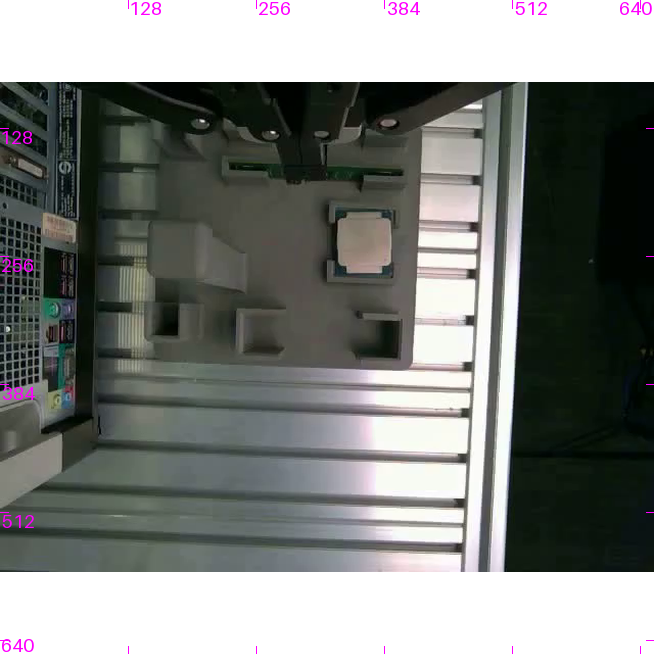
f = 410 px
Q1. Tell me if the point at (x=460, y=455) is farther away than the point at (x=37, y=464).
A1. yes

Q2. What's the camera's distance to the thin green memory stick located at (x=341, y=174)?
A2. Its depth is about 33.2 cm.

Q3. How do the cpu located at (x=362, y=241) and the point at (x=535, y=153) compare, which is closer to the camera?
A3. The cpu located at (x=362, y=241) is closest.

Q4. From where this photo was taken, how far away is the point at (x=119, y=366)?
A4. Somewhere near 34.7 cm.

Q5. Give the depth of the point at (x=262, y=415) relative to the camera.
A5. The depth is 34.9 cm.

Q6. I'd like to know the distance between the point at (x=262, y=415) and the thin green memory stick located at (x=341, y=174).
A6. It's about 21.3 cm.

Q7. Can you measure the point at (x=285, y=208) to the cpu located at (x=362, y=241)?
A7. Looks like 7.1 cm.

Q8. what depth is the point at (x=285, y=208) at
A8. 33.7 cm, roughly.

